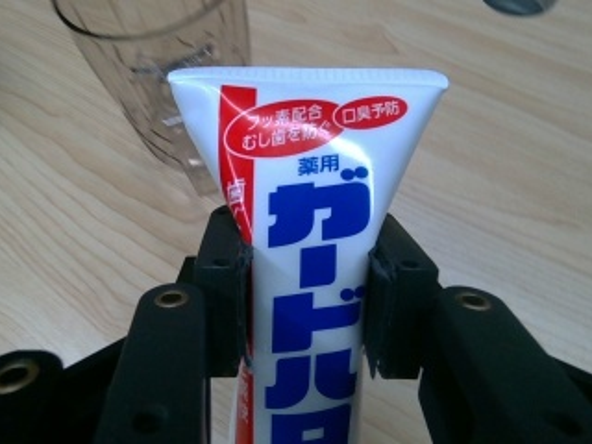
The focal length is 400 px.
The white toothpaste tube at <309, 222> is at a depth of 3.3 inches.
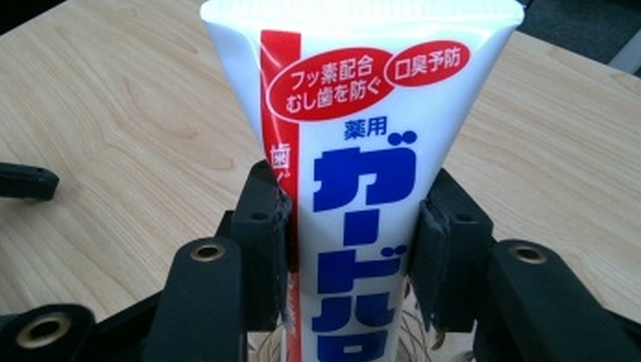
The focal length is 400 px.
The toothpaste tube at <355, 139> is at a depth of 3.0 inches.
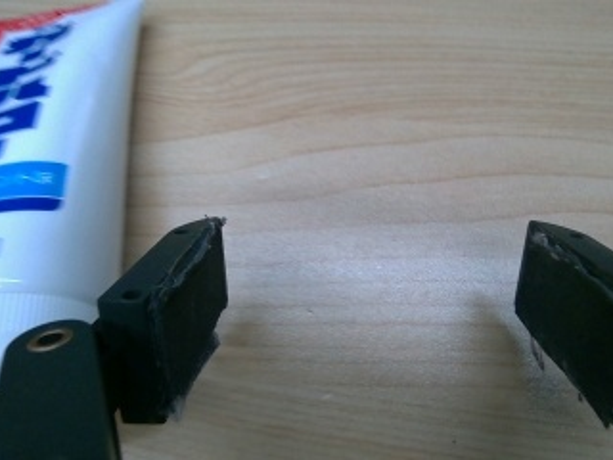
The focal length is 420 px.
The tube at <18, 163> is at a depth of 3.8 inches.
